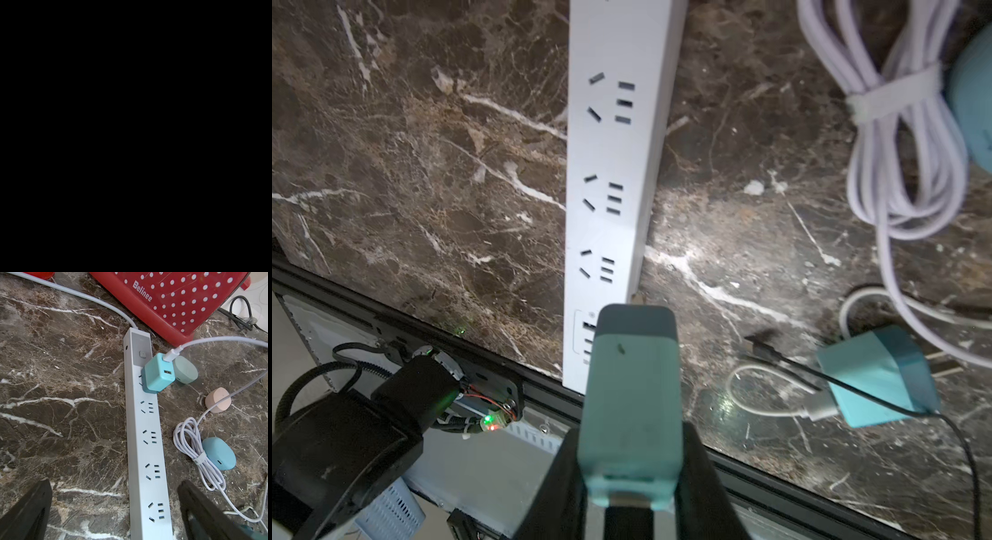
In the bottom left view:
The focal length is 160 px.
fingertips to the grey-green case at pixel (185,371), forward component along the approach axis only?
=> 23.5 centimeters.
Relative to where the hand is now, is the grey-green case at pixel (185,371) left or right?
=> Right.
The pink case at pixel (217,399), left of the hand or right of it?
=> Right.
